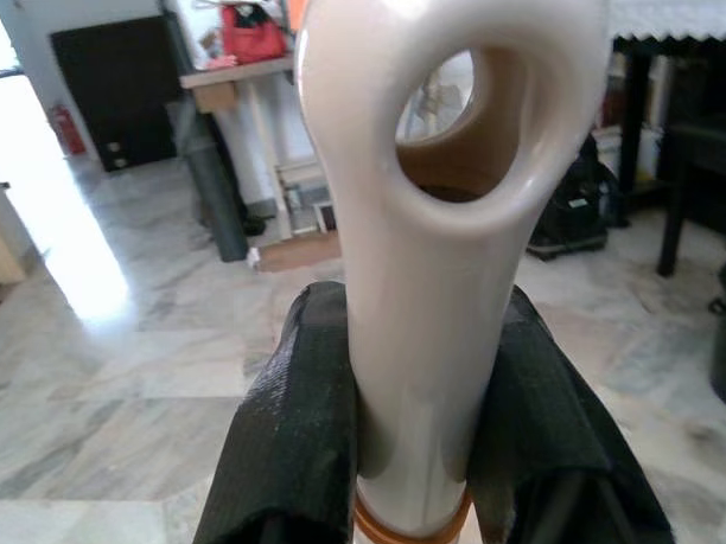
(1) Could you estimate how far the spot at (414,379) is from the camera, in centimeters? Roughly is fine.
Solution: 6 centimeters
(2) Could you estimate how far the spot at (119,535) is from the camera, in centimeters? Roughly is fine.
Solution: 99 centimeters
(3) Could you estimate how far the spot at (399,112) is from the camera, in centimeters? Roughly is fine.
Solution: 6 centimeters
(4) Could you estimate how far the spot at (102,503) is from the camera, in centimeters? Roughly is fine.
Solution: 106 centimeters
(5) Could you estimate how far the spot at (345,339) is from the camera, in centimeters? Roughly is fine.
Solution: 7 centimeters
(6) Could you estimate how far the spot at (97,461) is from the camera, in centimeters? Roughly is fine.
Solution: 117 centimeters
